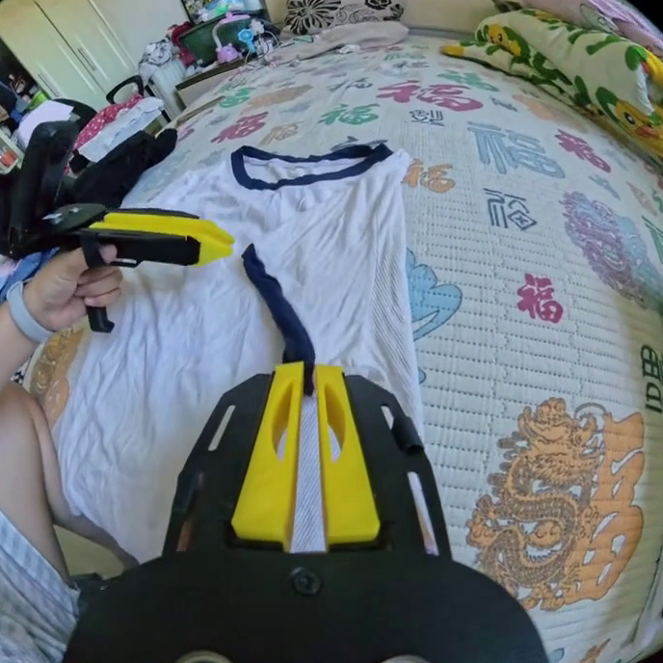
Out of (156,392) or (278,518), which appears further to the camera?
(156,392)

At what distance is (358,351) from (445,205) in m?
0.182

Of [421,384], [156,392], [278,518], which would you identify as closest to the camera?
[278,518]

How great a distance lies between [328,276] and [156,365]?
18.8 centimetres

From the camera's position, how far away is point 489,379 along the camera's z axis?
178mm

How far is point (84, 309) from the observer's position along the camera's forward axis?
202 mm

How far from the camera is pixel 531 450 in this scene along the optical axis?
0.149 meters

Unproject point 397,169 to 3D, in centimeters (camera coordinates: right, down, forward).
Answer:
(7.9, -19.3, 29.2)

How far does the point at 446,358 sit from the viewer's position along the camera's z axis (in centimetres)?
19.0

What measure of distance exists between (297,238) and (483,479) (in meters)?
0.261

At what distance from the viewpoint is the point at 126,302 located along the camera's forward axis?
0.288 meters

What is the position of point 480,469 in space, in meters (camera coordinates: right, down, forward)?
(0.103, 0.089, 0.152)

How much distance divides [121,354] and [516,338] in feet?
1.278

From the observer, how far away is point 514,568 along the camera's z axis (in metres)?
0.114

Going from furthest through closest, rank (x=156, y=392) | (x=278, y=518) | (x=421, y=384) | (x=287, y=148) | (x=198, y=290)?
(x=287, y=148) → (x=198, y=290) → (x=156, y=392) → (x=421, y=384) → (x=278, y=518)

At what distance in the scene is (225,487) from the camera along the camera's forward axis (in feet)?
0.197

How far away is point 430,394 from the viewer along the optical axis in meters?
0.181

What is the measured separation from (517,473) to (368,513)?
0.156m

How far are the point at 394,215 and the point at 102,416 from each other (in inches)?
14.61

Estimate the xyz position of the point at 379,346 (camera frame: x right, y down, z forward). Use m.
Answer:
(0.036, 0.010, 0.202)

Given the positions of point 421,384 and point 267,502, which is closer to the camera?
point 267,502

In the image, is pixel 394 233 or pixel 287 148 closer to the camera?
pixel 394 233

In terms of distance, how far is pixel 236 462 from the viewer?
68 mm
